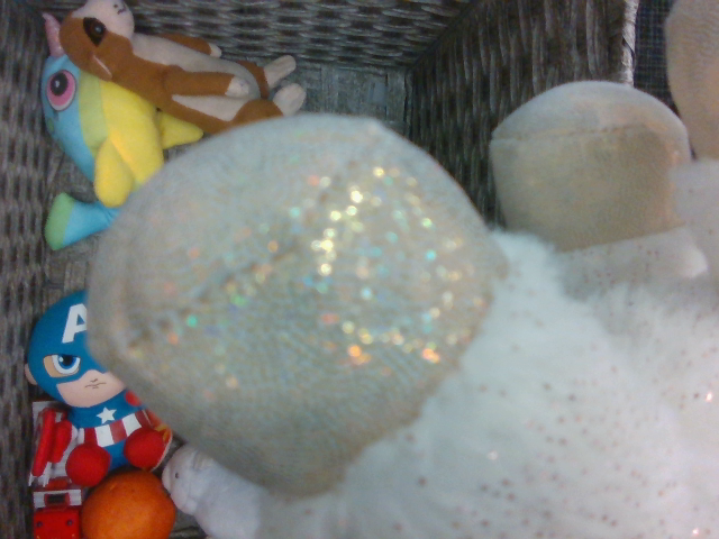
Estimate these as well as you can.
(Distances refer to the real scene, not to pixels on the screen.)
From the spot at pixel [183, 101], how far is the spot at pixel [198, 101]? Tell me briefly. Answer: Close to 0.010m.
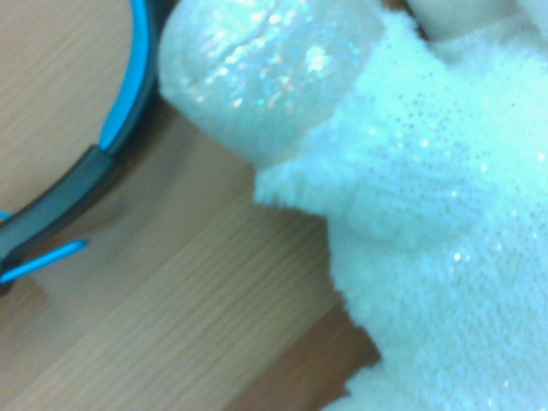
From the spot at pixel [414, 162], how far is the spot at pixel [382, 85]? Tell me briefly. Answer: Close to 0.019m.
